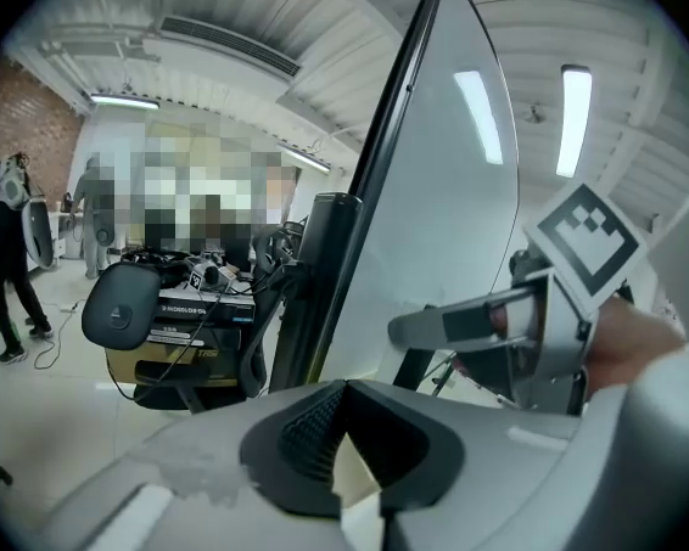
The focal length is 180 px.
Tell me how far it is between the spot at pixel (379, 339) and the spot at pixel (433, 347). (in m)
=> Around 0.087m, point to point.
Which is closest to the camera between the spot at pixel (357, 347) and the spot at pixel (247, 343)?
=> The spot at pixel (357, 347).
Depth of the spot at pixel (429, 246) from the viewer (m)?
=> It's about 0.197m away.
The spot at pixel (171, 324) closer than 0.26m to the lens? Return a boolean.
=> false
